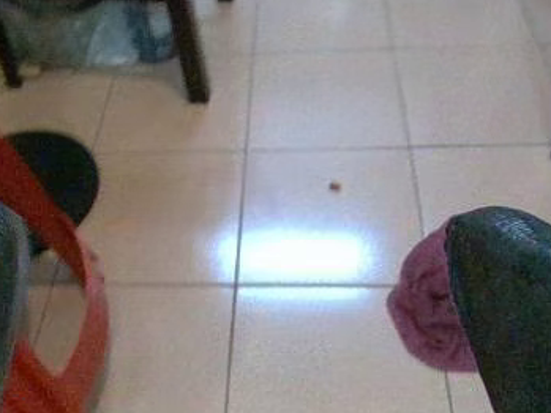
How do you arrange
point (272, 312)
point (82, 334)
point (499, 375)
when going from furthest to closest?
point (272, 312)
point (82, 334)
point (499, 375)

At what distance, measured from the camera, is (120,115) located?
1.13 m

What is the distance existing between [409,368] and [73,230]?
457mm

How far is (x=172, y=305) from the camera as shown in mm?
889

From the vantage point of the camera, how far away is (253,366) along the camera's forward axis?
830mm

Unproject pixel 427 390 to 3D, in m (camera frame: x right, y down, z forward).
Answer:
(0.185, 0.225, 0.797)

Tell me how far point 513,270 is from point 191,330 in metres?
0.81

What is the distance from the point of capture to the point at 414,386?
80.1 cm

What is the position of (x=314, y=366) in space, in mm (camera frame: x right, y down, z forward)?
(50, 205, 825)

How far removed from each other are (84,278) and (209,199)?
0.23 metres

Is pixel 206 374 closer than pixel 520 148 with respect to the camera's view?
Yes

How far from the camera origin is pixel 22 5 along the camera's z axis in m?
1.07

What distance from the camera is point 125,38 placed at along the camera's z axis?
114.6 cm

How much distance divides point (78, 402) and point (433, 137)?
0.66 metres

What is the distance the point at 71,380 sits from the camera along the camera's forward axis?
72.0 centimetres

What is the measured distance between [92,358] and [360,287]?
1.206 ft

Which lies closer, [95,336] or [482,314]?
[482,314]

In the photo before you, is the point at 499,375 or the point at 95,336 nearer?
the point at 499,375

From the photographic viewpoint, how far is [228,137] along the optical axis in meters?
1.07

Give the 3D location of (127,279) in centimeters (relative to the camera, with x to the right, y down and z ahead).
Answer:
(-21.6, 10.6, 91.7)

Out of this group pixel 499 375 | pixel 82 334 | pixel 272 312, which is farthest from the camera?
pixel 272 312

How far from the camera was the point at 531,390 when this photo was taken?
0.08 m
